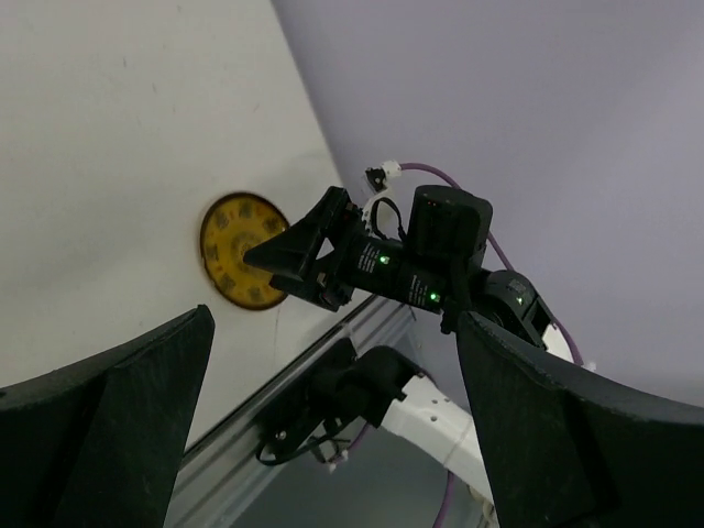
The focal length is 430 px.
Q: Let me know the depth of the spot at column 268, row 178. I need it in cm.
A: 60.4 cm
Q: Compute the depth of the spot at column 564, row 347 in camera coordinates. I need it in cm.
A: 39.6 cm
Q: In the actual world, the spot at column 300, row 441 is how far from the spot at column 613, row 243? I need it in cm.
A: 49.8 cm
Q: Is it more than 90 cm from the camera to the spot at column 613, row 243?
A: No
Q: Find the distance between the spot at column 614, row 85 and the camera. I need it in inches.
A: 20.5 in
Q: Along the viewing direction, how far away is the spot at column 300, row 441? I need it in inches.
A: 21.5 in
